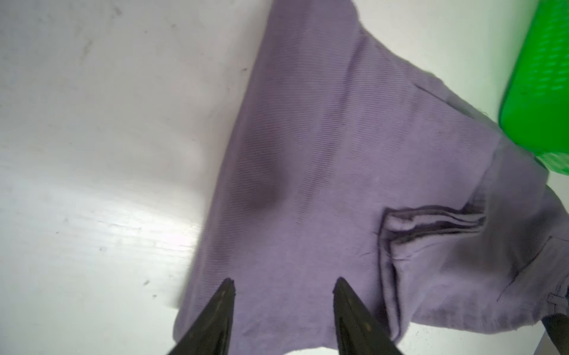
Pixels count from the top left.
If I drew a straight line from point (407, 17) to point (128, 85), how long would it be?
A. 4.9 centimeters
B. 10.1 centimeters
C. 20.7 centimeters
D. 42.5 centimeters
C. 20.7 centimeters
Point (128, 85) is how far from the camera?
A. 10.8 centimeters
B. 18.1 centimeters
A. 10.8 centimeters
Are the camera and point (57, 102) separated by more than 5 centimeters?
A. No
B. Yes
B. Yes
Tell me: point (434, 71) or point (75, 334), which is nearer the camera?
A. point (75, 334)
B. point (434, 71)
A. point (75, 334)
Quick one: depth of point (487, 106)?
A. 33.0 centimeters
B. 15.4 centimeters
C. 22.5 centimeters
C. 22.5 centimeters
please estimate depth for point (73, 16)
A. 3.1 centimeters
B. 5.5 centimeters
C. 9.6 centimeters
C. 9.6 centimeters
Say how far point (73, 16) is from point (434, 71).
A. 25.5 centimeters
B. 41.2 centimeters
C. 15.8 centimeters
A. 25.5 centimeters
